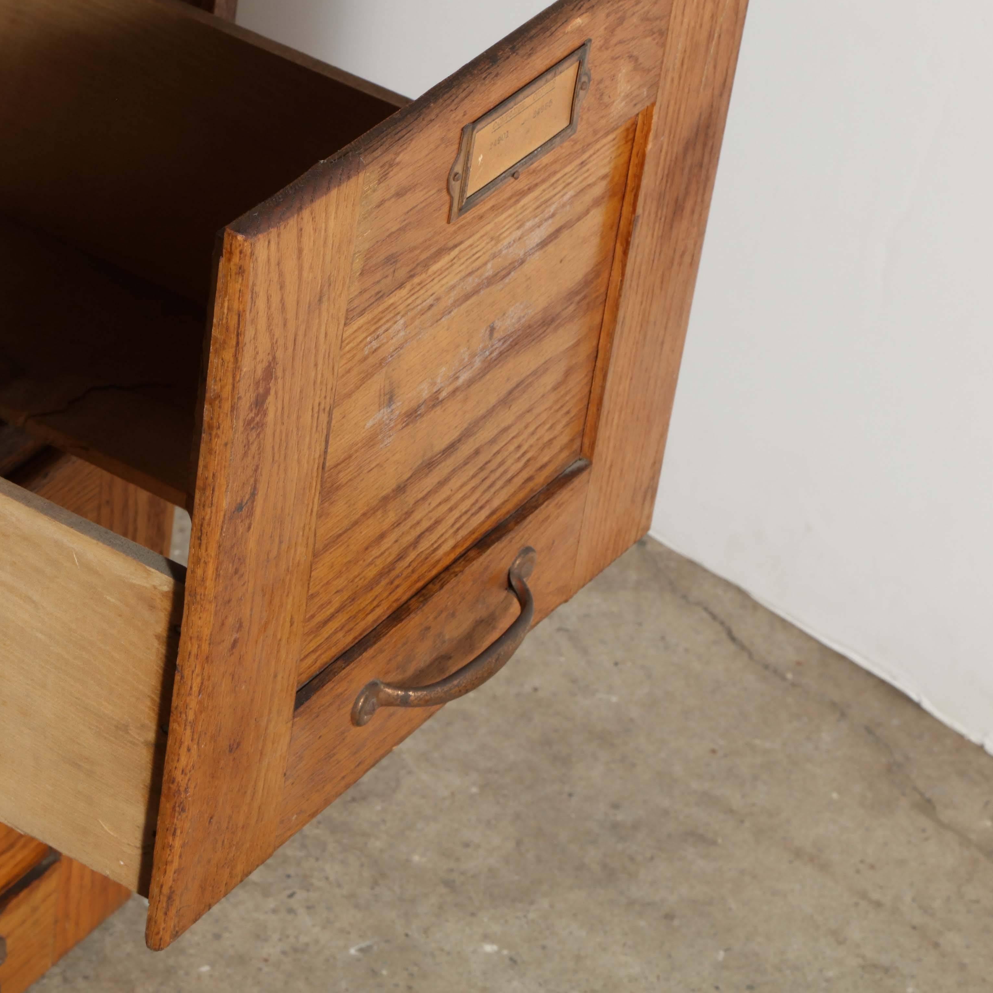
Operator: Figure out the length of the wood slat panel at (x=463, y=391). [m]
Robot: 0.25 m
